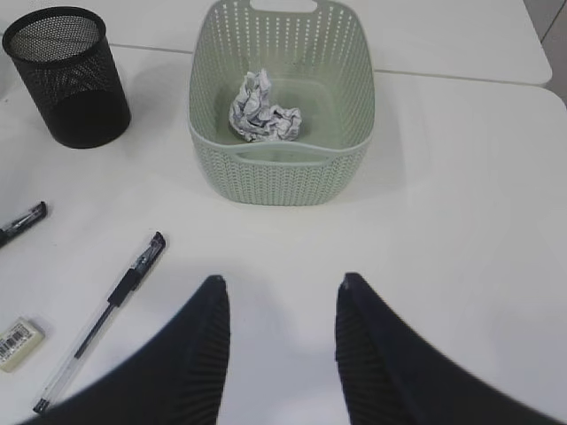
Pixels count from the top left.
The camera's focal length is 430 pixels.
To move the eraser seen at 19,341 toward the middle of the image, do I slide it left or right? right
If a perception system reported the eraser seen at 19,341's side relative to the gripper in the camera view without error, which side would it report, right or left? left
